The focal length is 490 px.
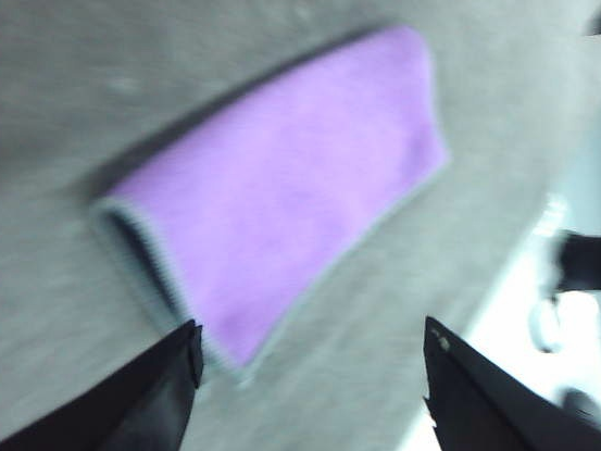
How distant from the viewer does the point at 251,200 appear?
0.260m

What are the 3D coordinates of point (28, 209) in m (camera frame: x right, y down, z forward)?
(-0.109, -0.007, 0.202)

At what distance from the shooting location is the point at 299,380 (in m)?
0.304

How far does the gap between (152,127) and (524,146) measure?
0.418 meters

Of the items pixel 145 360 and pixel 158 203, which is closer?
pixel 145 360

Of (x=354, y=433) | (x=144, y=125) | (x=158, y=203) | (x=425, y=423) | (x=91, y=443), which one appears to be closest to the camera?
(x=91, y=443)

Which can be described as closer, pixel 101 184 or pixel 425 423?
pixel 101 184

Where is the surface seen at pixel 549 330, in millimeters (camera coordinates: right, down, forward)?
(276, 117, 548)

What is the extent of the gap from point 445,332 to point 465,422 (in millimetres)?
25

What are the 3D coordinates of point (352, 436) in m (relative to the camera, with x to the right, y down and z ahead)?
(0.035, 0.142, 0.336)

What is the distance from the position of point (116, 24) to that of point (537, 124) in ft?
1.534

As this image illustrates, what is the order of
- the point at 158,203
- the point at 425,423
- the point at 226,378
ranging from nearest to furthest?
1. the point at 158,203
2. the point at 226,378
3. the point at 425,423

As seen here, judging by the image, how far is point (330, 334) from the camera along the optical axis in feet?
1.054

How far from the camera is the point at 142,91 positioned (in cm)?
23.2

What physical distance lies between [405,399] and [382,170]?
0.174 metres

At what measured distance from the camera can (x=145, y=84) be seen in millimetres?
232

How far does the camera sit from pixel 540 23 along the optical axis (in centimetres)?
54.0

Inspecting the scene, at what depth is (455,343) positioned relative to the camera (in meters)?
0.111

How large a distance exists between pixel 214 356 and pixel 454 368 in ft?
0.598

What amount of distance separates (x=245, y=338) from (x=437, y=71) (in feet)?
0.901

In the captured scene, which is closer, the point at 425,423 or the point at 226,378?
the point at 226,378

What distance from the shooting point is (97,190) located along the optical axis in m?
0.219

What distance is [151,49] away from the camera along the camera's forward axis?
23.5 centimetres
